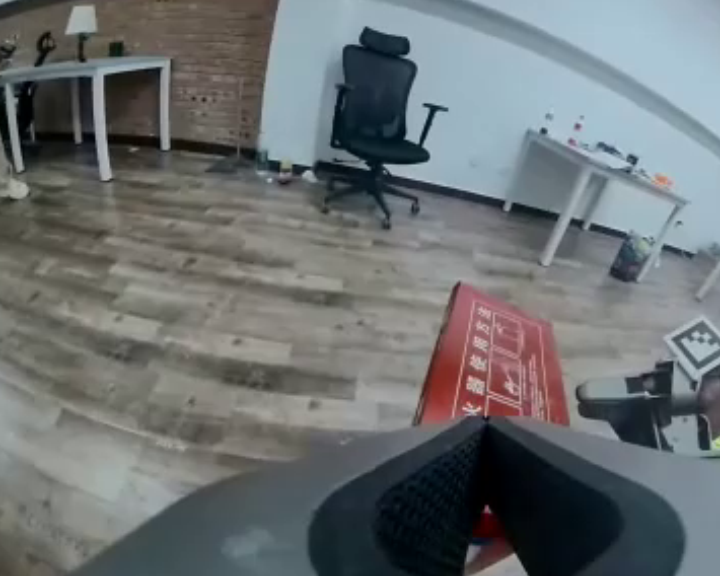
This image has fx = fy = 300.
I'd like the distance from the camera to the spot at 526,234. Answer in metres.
2.06 meters

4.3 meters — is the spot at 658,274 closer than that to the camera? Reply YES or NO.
YES

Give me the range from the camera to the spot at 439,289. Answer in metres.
1.41 meters

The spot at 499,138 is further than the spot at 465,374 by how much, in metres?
1.74 meters

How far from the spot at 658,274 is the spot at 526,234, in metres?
1.35 meters

